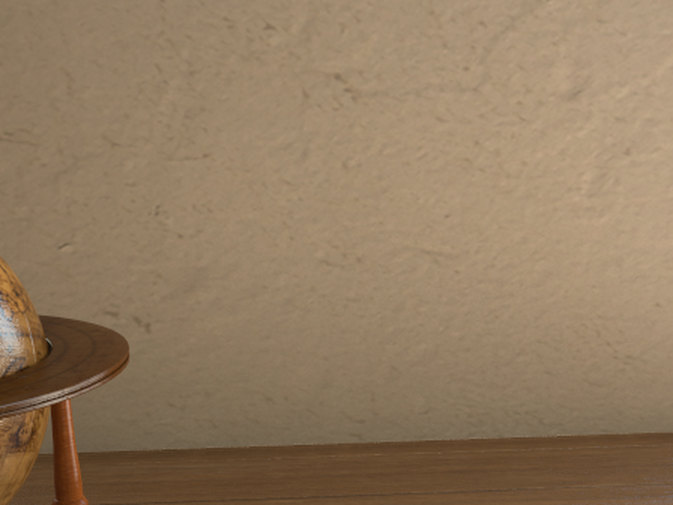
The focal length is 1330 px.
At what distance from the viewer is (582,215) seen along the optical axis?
5.64 m

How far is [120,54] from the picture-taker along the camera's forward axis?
5583 mm

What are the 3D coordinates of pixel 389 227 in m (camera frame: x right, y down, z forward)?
(0.23, -0.10, 5.66)

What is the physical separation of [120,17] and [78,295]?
1.15m

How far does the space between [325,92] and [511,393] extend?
150cm

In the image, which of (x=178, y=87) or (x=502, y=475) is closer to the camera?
(x=502, y=475)

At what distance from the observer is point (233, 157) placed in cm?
563

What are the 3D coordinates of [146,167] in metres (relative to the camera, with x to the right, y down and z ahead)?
(-0.77, -0.34, 5.64)

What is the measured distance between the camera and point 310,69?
18.3 ft

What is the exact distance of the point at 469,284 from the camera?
18.7 ft

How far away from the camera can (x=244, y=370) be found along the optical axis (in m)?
5.76

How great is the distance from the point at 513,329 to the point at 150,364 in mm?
1558

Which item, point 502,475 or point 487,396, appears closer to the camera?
point 502,475

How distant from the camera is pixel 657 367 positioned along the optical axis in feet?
18.8

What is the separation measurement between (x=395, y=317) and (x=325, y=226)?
1.61 ft

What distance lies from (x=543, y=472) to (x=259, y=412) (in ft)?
4.23

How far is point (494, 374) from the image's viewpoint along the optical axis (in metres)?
5.74

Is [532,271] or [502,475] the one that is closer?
[502,475]

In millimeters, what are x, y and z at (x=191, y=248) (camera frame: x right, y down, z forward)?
(-602, -10, 5687)

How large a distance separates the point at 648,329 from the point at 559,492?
40.8 inches

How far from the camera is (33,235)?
18.7 ft
